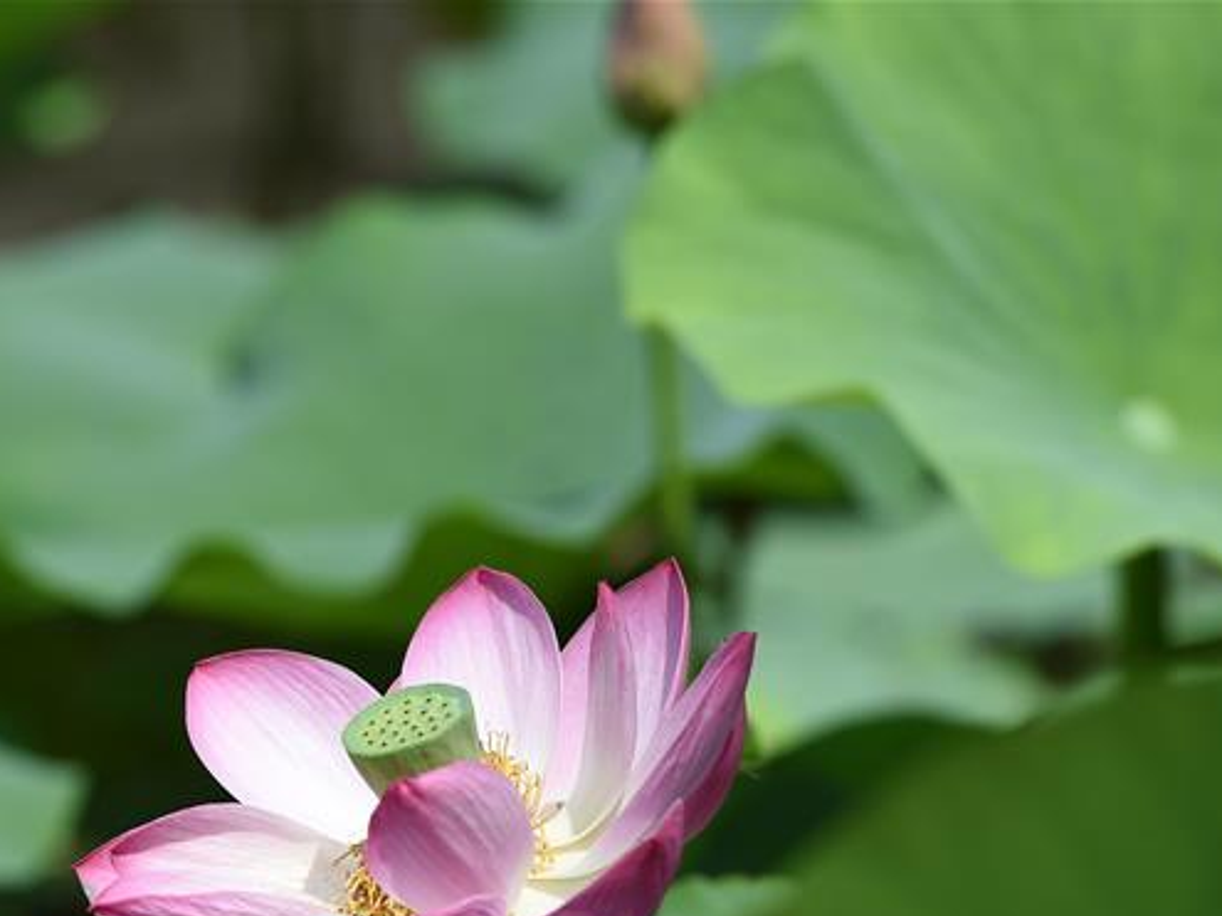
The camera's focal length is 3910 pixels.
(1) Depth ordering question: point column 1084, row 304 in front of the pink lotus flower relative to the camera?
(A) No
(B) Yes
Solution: A
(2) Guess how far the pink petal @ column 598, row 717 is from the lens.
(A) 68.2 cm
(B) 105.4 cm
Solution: B
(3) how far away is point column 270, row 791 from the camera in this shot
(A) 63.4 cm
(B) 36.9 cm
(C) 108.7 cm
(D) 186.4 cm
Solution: C
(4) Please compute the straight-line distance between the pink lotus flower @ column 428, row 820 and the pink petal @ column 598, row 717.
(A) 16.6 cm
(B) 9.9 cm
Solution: B
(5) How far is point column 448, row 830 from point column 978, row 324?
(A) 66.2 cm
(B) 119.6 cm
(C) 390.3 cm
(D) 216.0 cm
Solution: A
